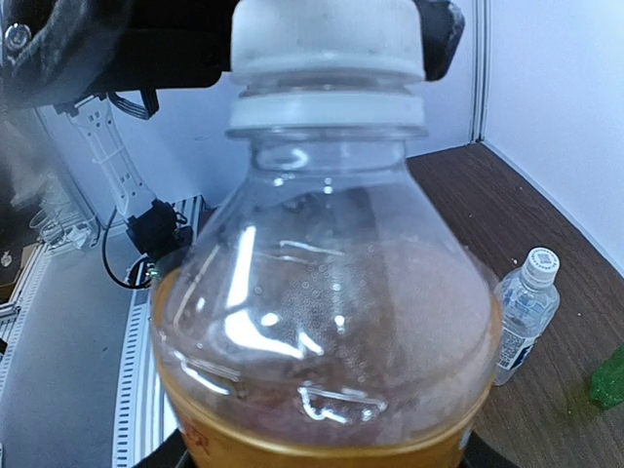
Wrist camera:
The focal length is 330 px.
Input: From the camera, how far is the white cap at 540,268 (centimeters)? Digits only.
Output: 22.4
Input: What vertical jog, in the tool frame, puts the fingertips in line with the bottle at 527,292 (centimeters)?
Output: down: 5.9
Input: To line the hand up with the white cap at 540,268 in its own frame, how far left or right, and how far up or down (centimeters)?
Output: right: 17.8 / down: 3.0
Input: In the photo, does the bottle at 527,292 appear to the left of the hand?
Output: No.
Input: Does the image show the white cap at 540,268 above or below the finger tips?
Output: Above.
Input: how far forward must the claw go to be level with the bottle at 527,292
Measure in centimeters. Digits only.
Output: 14.0
